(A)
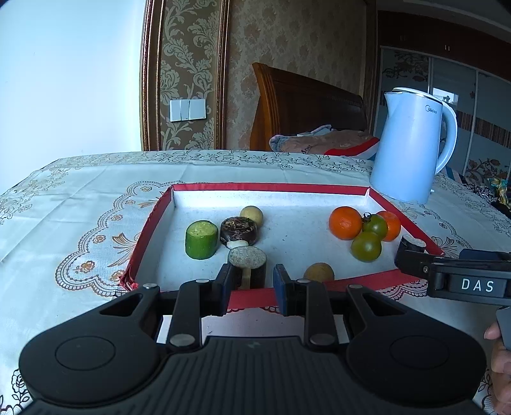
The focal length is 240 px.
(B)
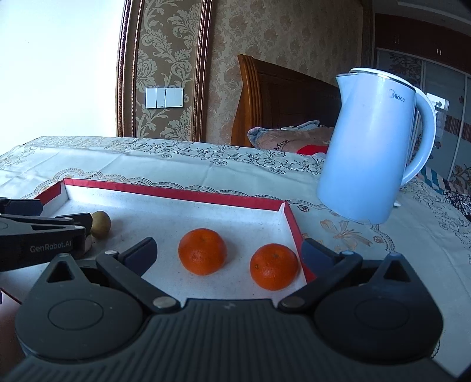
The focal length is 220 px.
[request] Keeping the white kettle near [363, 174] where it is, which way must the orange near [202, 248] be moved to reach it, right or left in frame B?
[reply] right
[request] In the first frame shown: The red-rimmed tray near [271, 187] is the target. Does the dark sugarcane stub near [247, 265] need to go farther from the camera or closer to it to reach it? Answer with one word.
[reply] farther
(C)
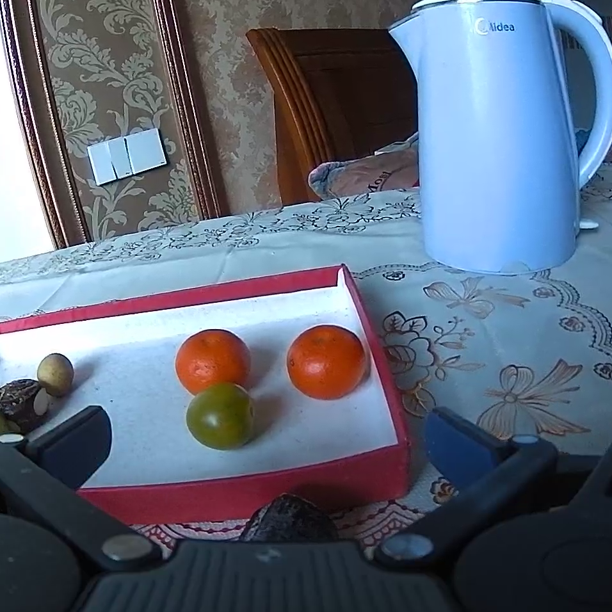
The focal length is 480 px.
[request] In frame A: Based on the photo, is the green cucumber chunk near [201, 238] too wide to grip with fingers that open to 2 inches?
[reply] no
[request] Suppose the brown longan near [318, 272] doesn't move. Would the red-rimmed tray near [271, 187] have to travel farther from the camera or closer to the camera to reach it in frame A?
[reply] closer
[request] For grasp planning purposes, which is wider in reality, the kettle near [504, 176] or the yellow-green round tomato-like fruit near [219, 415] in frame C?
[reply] kettle
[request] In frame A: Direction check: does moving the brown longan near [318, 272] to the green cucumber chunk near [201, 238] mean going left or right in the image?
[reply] left
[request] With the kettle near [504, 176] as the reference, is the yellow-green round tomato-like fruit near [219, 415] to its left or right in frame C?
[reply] left
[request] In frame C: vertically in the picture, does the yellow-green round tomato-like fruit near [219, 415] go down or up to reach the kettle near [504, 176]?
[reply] up
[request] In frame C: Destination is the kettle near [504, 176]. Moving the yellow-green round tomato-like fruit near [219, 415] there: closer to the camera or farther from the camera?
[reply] farther
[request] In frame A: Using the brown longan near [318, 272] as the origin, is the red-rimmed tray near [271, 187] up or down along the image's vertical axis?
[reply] up
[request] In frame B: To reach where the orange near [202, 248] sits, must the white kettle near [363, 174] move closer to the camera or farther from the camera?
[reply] closer
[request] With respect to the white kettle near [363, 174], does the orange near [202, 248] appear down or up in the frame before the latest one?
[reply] down
